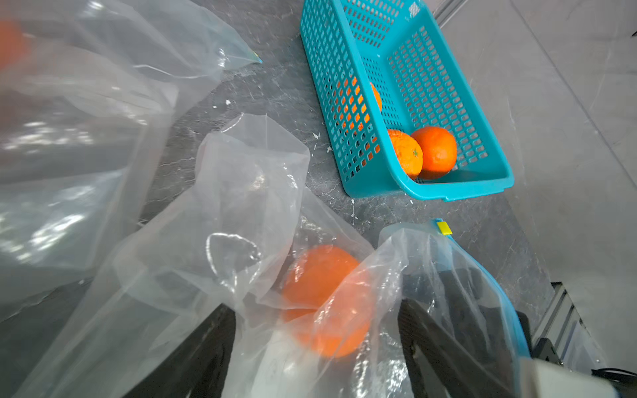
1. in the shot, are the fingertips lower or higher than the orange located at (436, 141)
lower
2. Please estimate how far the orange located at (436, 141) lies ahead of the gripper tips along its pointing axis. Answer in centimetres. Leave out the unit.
24.9
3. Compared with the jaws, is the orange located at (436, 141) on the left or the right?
right
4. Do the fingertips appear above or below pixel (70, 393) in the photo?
above
